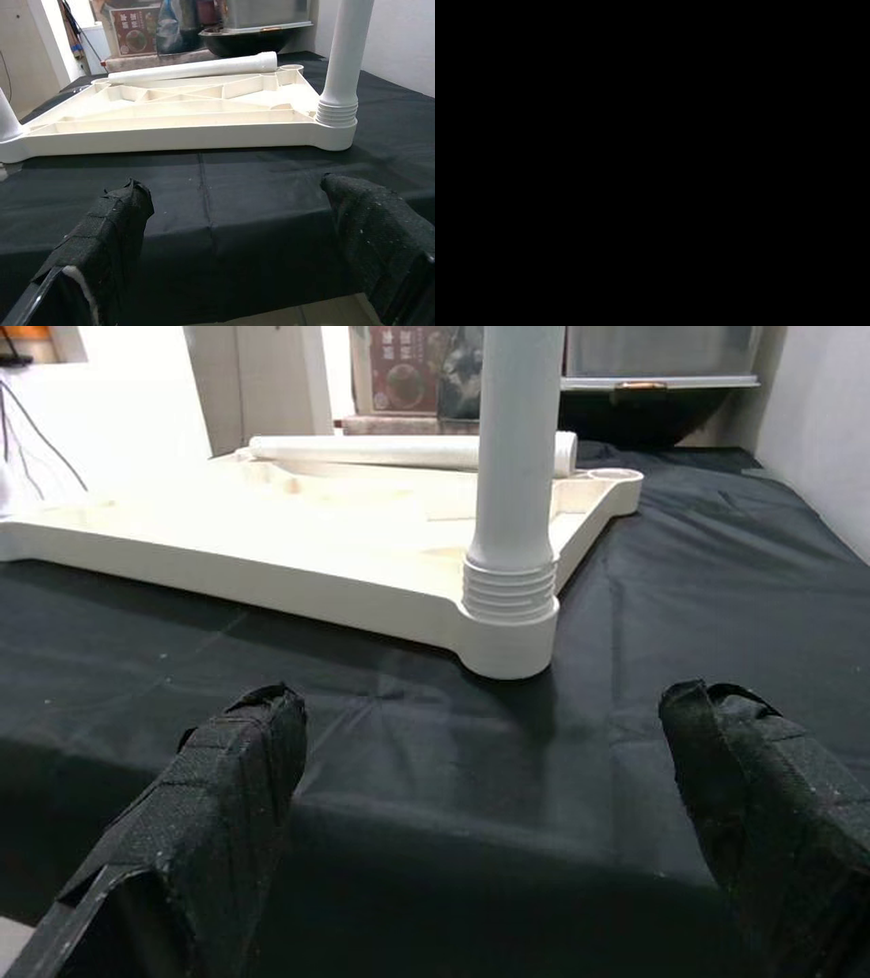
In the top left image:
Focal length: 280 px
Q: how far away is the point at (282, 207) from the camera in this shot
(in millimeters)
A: Approximately 267 mm.
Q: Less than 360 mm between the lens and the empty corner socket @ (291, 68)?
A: no
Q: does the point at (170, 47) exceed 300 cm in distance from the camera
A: no
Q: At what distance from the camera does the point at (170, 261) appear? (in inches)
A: Its depth is about 9.7 in.
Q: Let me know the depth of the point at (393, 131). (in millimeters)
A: 388 mm from the camera.
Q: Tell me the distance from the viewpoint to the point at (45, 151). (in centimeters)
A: The camera is 39.8 cm from the point at (45, 151).
